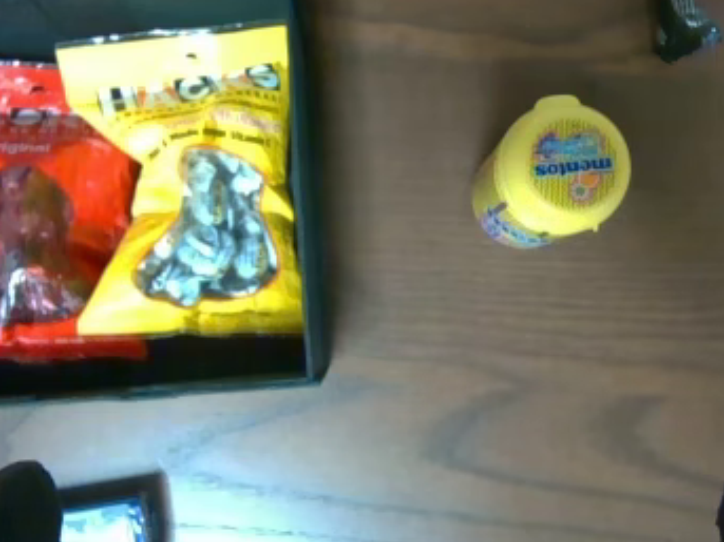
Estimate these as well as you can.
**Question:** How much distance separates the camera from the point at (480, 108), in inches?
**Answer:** Roughly 14.9 in

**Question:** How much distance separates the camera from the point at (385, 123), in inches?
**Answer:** Roughly 14.9 in

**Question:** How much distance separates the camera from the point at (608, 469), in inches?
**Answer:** Roughly 14.3 in

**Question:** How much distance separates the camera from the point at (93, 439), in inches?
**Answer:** Roughly 14.4 in

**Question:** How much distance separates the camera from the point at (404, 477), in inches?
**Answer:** Roughly 14.3 in

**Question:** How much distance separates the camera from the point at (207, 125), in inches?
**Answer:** Roughly 12.6 in

